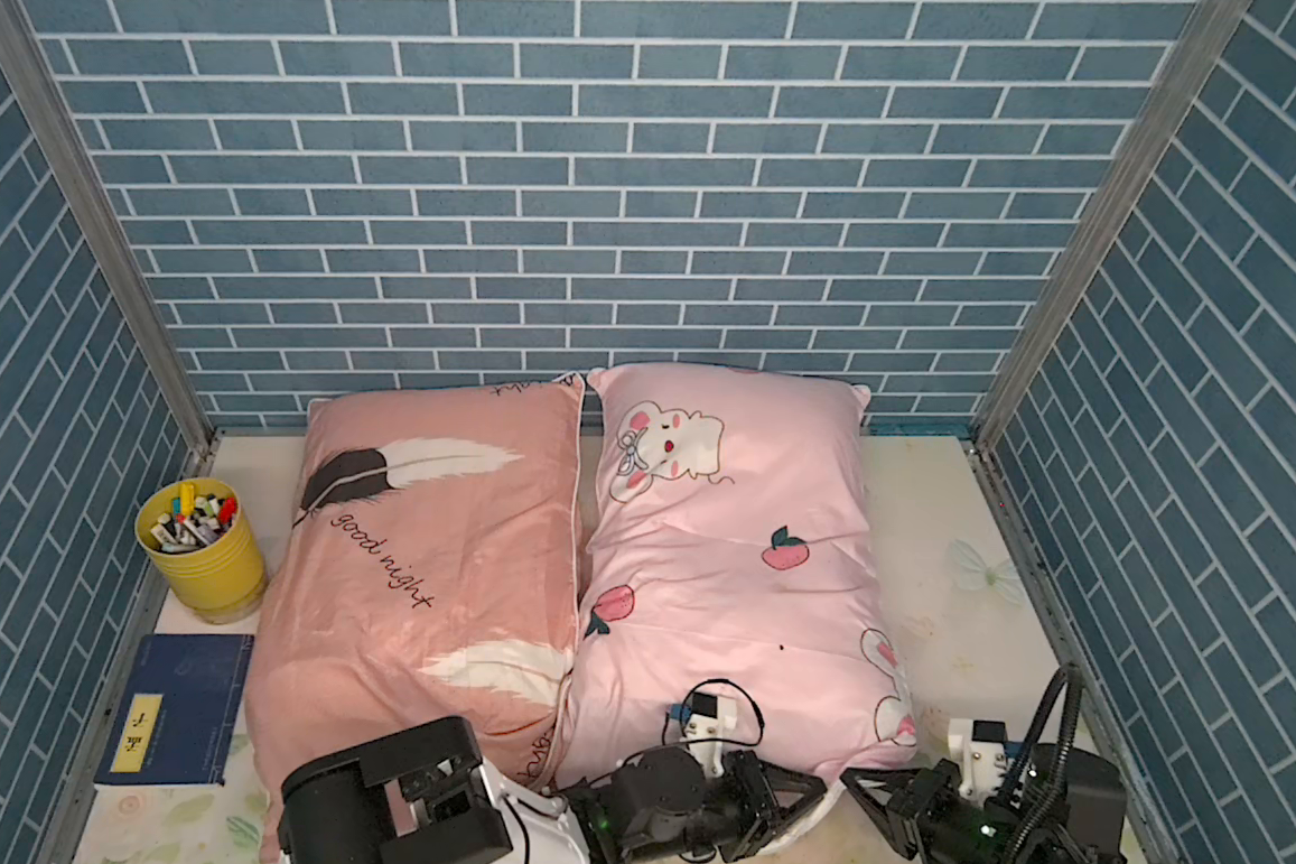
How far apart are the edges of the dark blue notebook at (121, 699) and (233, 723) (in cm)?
13.4
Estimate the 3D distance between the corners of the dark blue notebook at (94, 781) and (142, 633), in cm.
17.6
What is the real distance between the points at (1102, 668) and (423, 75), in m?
1.059
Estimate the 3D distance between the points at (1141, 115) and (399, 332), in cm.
90.9
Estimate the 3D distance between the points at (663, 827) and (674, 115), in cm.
73.3
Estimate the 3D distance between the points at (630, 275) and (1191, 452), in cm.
65.5
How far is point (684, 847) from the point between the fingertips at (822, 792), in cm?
15.0
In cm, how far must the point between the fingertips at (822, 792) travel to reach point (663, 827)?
19.9
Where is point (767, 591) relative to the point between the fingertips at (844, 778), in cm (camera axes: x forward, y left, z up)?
14.7, 3.4, 15.9
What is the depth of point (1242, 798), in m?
0.809
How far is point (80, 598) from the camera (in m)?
0.968
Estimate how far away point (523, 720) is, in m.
0.872
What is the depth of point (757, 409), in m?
1.157
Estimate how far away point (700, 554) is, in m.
0.965
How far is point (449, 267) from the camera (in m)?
1.054
